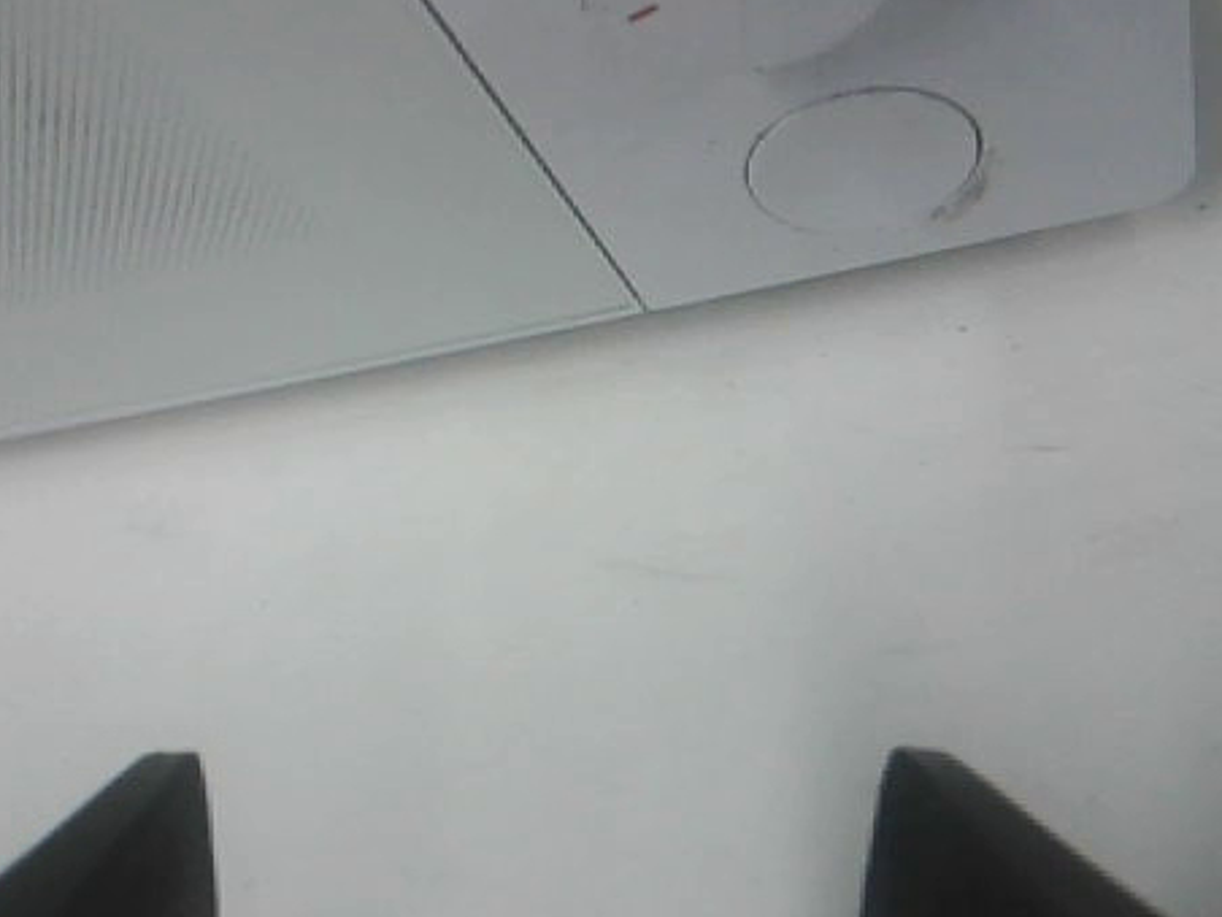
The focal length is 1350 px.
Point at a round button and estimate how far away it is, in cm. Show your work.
Location: (866, 160)
Endpoints: (744, 169), (978, 153)
Apparent span = √((978 − 744)² + (169 − 153)²) = 235 px
Real span ≈ 3.6 cm
Depth = focal length × real span ÷ apparent span = 1350 × 3.6 ÷ 235 = 20.7 cm
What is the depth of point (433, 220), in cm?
23.2
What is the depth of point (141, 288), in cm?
25.7
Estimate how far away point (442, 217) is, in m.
0.231
